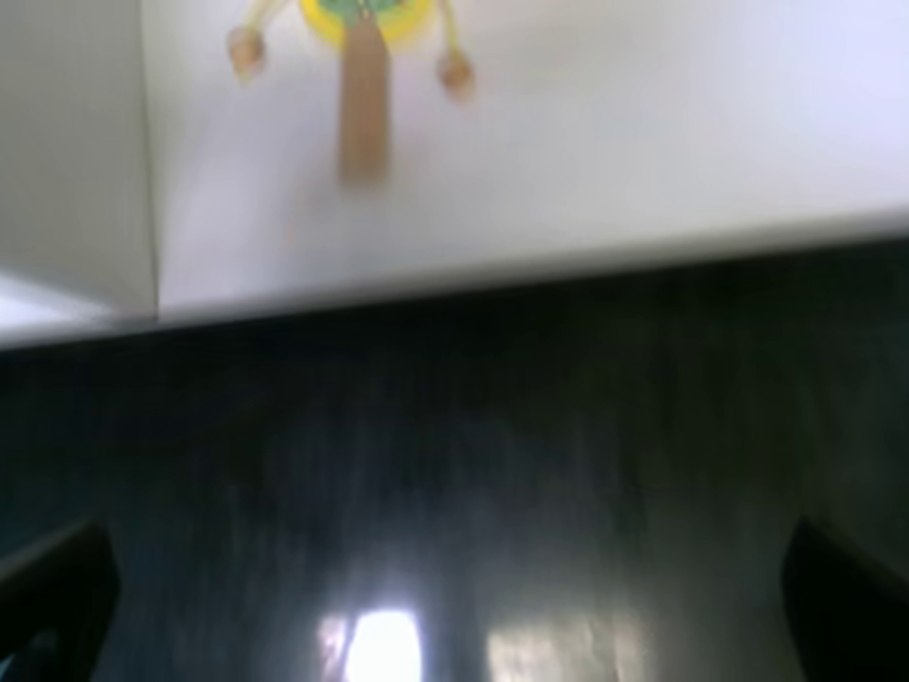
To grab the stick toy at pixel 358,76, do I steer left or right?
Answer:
left
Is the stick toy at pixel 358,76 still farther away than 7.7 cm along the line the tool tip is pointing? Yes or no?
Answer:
yes
